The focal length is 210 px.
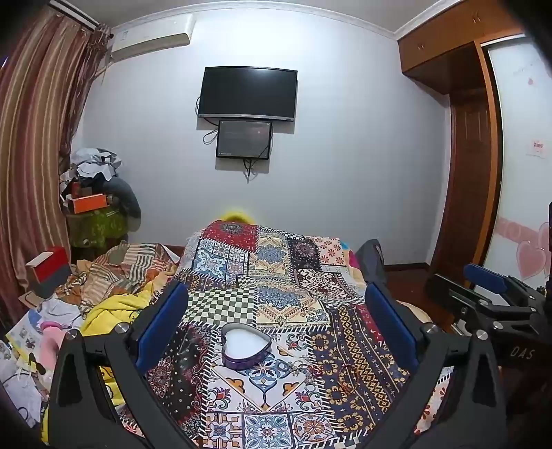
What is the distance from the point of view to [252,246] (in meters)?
0.926

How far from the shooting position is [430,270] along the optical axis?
191.1cm

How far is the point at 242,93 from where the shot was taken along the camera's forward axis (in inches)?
53.76

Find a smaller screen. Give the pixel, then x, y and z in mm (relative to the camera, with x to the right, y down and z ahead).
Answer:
(243, 139), at (-244, -610, 1459)

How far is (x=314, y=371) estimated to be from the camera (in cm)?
32.7

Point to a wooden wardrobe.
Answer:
(462, 138)

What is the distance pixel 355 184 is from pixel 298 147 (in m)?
0.569

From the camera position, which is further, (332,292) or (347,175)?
(347,175)

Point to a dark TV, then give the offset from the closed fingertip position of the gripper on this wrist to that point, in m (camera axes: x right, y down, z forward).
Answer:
(247, 93), offset (-0.223, -1.001, 1.240)

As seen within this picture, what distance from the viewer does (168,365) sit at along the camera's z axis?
1.037 ft

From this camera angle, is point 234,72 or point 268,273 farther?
point 234,72

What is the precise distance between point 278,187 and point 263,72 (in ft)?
3.108

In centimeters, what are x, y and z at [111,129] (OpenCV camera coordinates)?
(-150.5, -85.2, 134.7)

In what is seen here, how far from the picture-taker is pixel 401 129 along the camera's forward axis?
5.230 feet

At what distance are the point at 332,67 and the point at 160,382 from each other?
6.921 feet

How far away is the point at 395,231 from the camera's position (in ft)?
6.107

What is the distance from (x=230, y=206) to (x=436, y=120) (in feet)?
7.516

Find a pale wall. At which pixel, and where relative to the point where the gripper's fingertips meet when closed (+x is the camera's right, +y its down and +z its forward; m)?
[345, 138], offset (0.564, -0.727, 1.459)

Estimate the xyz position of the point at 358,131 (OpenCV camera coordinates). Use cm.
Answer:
(68.8, -76.7, 158.0)

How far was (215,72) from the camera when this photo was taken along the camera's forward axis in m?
1.293

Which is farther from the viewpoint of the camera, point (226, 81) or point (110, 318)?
point (226, 81)
